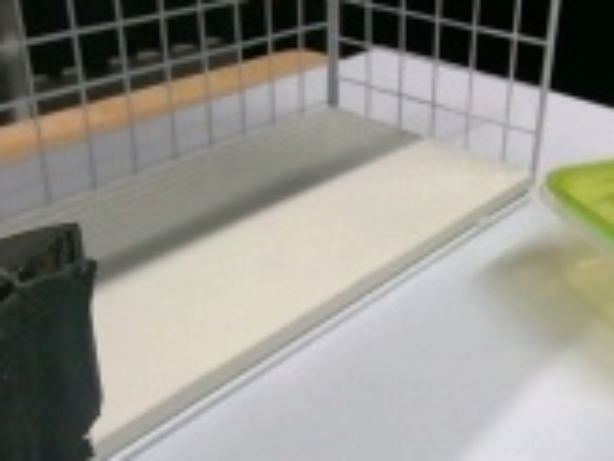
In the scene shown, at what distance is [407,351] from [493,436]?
0.058 meters

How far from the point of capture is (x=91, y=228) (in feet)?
1.291

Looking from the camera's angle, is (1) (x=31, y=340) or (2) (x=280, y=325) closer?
(1) (x=31, y=340)

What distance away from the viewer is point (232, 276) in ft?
1.173

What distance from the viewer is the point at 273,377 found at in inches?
12.67

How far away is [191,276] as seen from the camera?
358 mm

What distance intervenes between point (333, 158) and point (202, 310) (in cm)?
16.0

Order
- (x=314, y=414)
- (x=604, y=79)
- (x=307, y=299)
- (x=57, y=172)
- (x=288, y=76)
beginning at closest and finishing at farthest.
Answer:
(x=314, y=414) → (x=307, y=299) → (x=57, y=172) → (x=288, y=76) → (x=604, y=79)

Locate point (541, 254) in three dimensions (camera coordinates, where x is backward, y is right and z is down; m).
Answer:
(-0.401, 0.120, 0.012)

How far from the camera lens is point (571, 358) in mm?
327

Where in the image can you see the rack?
[76,24]

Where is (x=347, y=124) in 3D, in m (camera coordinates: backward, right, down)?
(-0.512, 0.027, -0.067)

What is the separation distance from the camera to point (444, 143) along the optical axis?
49.0cm

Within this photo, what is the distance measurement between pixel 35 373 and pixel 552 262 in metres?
0.348

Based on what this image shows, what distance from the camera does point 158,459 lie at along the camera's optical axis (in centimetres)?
28.5

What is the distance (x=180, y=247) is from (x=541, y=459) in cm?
18.8

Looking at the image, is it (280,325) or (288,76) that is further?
(288,76)

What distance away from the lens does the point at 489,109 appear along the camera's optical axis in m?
0.578
